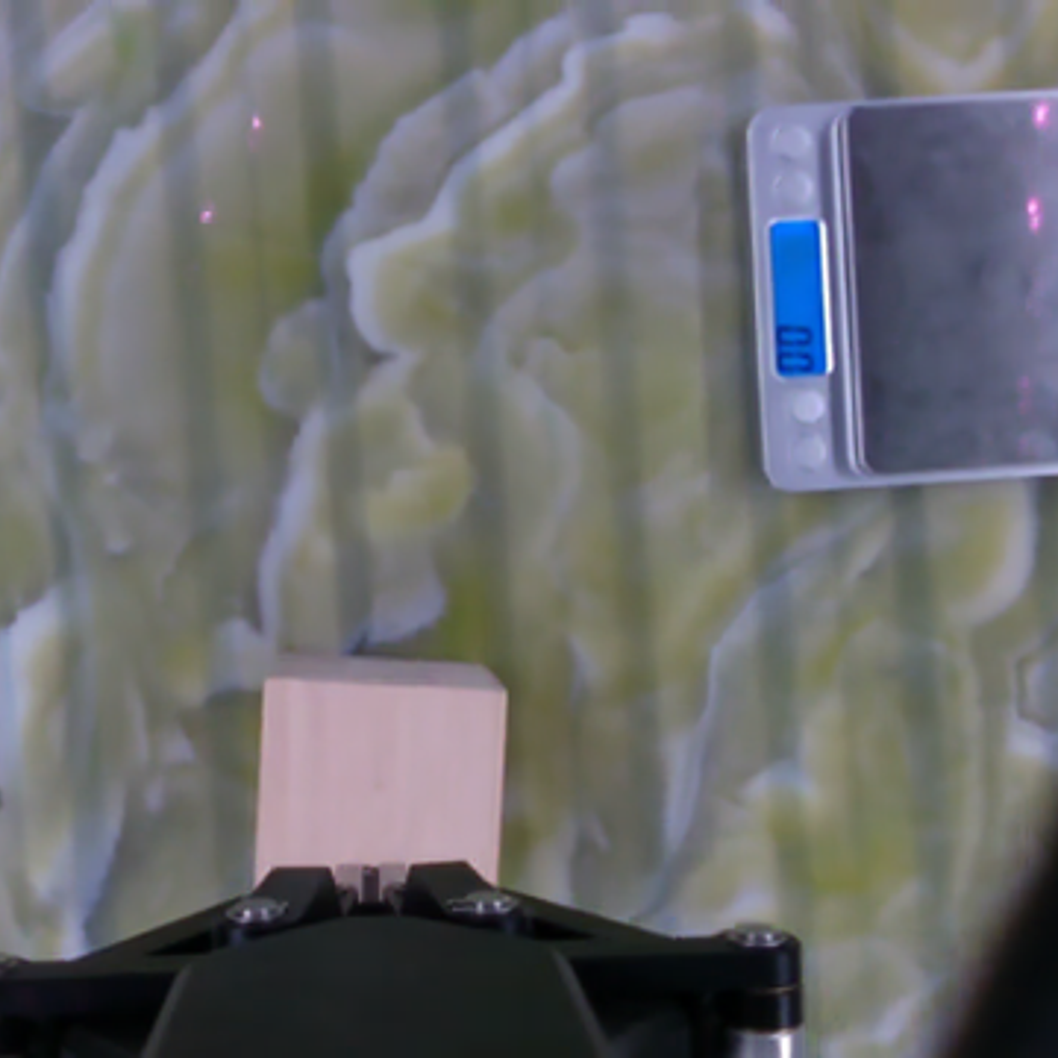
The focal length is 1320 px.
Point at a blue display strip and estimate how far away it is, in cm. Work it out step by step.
Position in the image: (797, 236)
Edges: (796, 221), (801, 373)
Size in the image = √((801 − 796)² + (373 − 221)²) = 152 px
Actual size ≈ 4.2 cm
Depth = focal length × actual size / size in the image = 1320 × 4.2 / 152 = 36.5 cm
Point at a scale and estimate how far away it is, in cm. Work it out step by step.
Position in the image: (980, 224)
Edges: (972, 98), (994, 476)
Size in the image = √((994 − 972)² + (476 − 98)²) = 379 px
Actual size ≈ 10.4 cm
Depth = focal length × actual size / size in the image = 1320 × 10.4 / 379 = 36.2 cm
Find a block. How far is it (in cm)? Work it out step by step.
Position in the image: (386, 730)
Edges: (263, 766), (504, 769)
Size in the image = √((504 − 263)² + (769 − 766)²) = 241 px
Actual size ≈ 5.8 cm
Depth = focal length × actual size / size in the image = 1320 × 5.8 / 241 = 31.8 cm
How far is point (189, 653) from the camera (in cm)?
37.8
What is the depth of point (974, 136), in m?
0.366
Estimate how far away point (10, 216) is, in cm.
37.5
